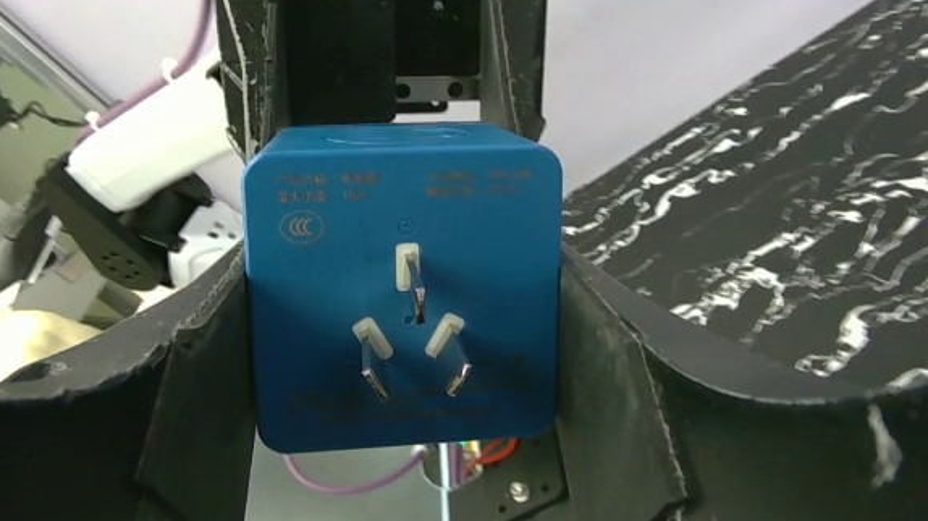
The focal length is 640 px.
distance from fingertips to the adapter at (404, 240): 3.3 centimeters.
